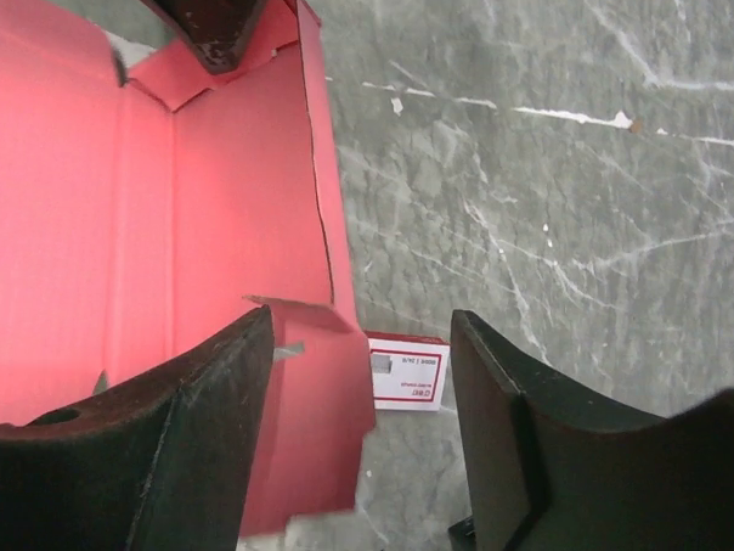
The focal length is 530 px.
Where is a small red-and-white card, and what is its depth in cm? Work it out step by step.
Position in the image: (406, 356)
Edge pixels: (405, 409), (408, 336)
Apparent span = √((408 − 405)² + (409 − 336)²) = 73 px
Actual span ≈ 4.0 cm
Depth = focal length × actual span / apparent span = 530 × 4.0 / 73 = 29.0 cm
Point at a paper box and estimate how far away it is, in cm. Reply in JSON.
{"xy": [91, 203], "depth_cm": 18.4}
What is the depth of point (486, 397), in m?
0.099
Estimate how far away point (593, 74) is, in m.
0.330
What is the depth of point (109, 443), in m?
0.062
